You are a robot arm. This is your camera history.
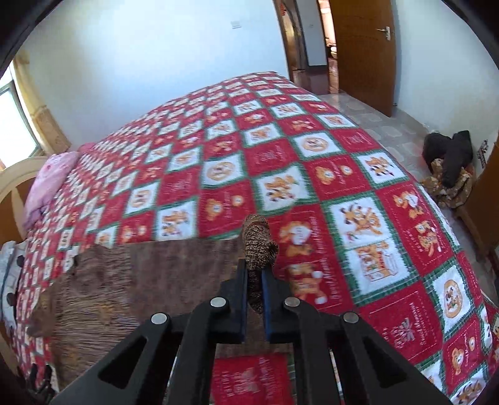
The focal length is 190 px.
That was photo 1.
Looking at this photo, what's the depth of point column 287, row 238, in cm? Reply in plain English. The camera is 23.5 cm from point column 287, row 238.
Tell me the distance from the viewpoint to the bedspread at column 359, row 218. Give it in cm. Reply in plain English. Around 22.5 cm.
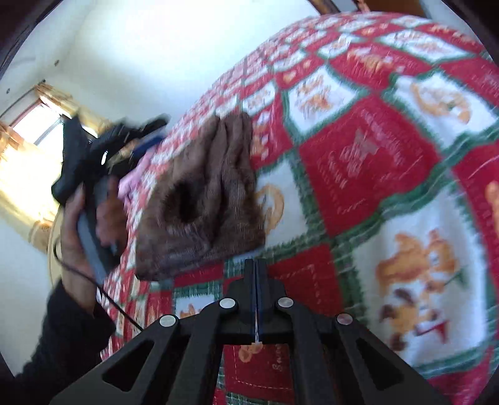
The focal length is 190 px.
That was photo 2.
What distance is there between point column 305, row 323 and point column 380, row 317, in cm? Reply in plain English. Just about 4.1 cm.
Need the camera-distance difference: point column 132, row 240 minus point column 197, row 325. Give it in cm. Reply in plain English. It's 42.3 cm farther away.
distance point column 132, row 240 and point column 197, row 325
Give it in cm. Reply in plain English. I get 53.7 cm.
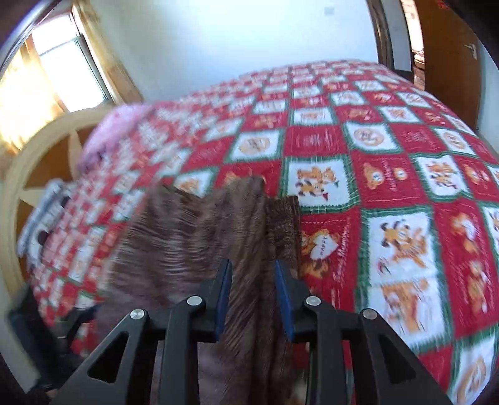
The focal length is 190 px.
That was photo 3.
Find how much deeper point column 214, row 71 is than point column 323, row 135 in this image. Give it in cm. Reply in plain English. Roughly 119.0 cm.
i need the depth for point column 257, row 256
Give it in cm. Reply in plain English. I'd say 14.1 cm.
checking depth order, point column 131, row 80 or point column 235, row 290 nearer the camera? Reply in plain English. Point column 235, row 290 is in front.
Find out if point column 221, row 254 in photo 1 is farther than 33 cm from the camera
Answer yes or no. no
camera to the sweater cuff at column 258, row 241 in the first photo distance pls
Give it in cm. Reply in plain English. 13.7 cm from the camera.
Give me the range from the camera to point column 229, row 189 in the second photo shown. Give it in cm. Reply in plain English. Depth: 17.6 cm.
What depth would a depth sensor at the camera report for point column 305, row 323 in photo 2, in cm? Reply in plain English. About 6.2 cm from the camera.
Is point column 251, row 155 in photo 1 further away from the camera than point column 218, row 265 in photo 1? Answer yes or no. yes
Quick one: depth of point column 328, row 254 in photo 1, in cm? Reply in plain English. 20.8 cm from the camera.
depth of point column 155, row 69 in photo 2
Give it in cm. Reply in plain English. 138.8 cm.
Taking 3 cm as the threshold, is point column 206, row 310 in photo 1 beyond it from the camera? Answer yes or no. yes
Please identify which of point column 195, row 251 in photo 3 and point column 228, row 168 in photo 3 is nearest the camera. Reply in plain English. point column 195, row 251 in photo 3
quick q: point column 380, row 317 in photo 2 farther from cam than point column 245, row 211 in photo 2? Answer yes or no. no
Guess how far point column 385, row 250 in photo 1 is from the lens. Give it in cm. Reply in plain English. Somewhere near 18.8 cm.
